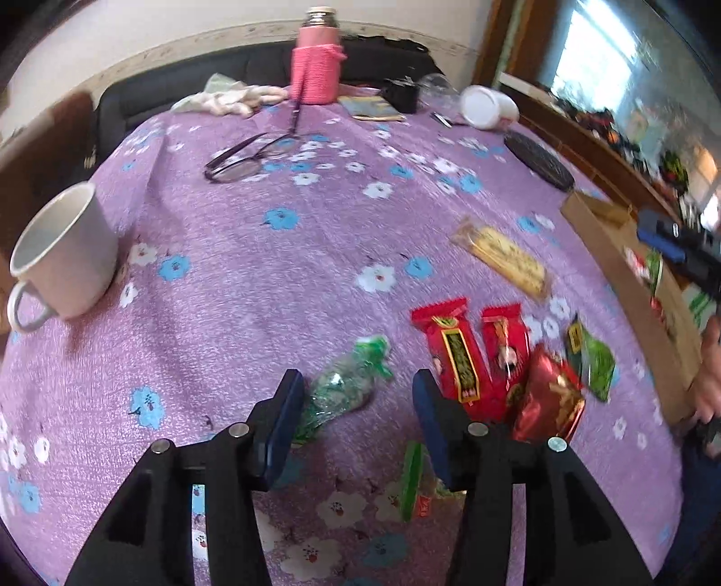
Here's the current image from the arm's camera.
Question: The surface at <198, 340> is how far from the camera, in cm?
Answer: ~13.1 centimeters

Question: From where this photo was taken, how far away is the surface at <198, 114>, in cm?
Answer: ~33.7 centimeters

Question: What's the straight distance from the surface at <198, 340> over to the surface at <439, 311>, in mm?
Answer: ~131 millimeters

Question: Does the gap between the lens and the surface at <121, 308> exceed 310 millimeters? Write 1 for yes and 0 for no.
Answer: 0

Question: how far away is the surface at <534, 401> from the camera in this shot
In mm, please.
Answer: ~102 millimeters

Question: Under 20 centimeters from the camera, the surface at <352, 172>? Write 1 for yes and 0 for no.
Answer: 0

